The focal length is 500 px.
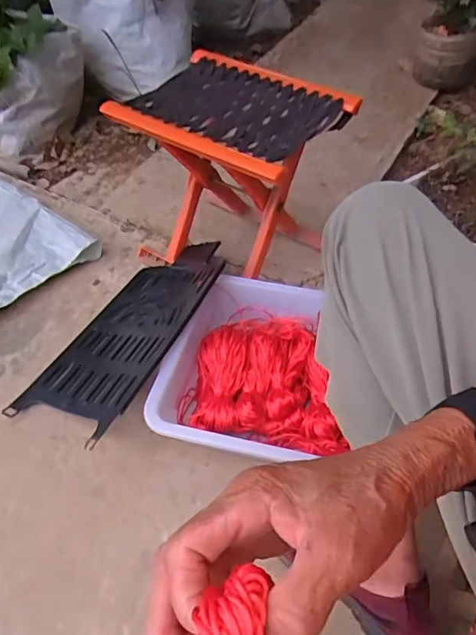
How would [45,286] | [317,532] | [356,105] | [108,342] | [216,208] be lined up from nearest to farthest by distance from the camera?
[317,532]
[356,105]
[108,342]
[45,286]
[216,208]

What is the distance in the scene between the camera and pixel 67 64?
4.281ft

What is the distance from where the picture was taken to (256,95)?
81.7cm

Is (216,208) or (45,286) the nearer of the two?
(45,286)

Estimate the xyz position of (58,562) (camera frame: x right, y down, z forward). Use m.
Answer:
(-0.241, 0.331, 0.682)

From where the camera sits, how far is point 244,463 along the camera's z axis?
0.75m

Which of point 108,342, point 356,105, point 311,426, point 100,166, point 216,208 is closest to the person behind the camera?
point 311,426

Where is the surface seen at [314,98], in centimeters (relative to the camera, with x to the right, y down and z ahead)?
(12.3, -35.2, 80.8)

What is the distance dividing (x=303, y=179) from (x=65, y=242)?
566mm

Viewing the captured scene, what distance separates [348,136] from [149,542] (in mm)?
1009

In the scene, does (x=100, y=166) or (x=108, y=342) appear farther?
(x=100, y=166)

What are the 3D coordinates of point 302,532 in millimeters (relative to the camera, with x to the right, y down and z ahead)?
(29, 96, 221)

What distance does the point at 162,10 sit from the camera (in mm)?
1378

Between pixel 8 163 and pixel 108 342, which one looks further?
pixel 8 163

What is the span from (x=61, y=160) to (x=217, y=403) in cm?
92.9

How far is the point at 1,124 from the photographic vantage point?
128.5 centimetres

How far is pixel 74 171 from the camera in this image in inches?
51.10

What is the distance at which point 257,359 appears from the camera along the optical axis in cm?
79.5

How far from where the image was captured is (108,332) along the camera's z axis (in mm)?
903

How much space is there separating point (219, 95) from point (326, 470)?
2.453 feet

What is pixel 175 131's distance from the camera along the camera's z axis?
753 millimetres

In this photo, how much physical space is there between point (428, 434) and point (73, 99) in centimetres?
147.7

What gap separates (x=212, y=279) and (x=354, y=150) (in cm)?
60.8
